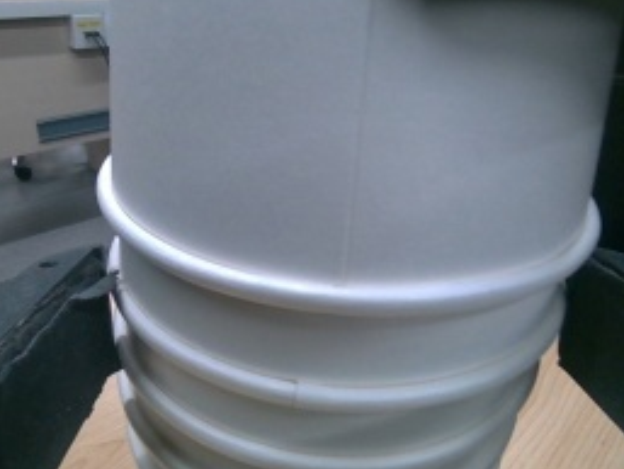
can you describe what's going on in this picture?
a stack of plain pale paper cups fills most of the view, with their rolled rims showing one below another. they're over a light wooden surface, with dark gripper parts on both sides. behind them there's a grey floor and some beige furniture.
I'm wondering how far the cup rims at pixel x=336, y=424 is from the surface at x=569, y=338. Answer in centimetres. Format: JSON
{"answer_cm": 4.8}
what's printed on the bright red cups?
the cups aren't red, they're plain whitish-grey
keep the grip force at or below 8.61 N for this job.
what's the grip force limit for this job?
the grip force limit is 8.61 N.
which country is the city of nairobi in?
kenya
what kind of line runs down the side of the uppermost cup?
a thin vertical seam
